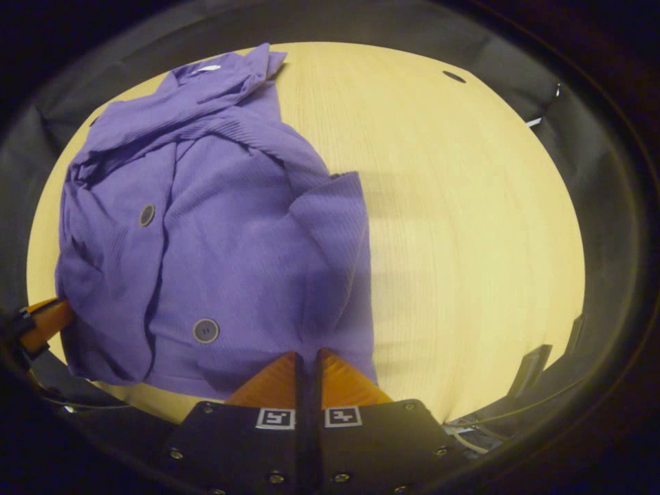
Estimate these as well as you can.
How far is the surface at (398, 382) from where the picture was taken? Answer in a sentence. The distance between the lens and the surface at (398, 382) is 134 millimetres.
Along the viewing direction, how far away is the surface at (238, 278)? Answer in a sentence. The surface at (238, 278) appears at a camera distance of 138 millimetres.
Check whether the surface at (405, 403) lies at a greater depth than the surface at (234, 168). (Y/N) N
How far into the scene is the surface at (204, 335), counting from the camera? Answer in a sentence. The distance from the camera to the surface at (204, 335) is 125 millimetres.
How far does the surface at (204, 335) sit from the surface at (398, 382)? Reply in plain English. Straight-line distance, the surface at (398, 382) to the surface at (204, 335): 149 millimetres.
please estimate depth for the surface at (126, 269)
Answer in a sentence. In this image, the depth of the surface at (126, 269) is roughly 129 millimetres.
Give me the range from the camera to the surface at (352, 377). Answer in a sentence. Relative to the camera, the surface at (352, 377) sits at a depth of 101 millimetres.
